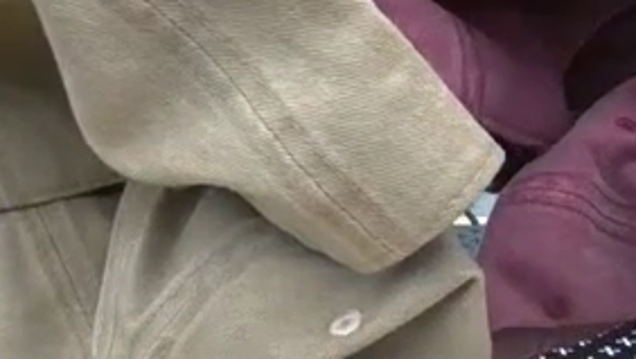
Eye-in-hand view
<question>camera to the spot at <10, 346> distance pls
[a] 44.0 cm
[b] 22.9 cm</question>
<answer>b</answer>
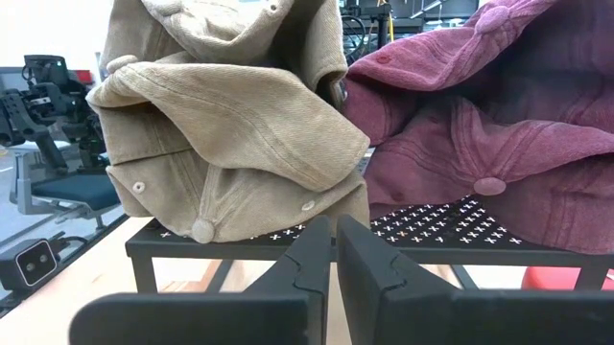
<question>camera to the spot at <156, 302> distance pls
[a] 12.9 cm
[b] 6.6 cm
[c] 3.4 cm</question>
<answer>c</answer>
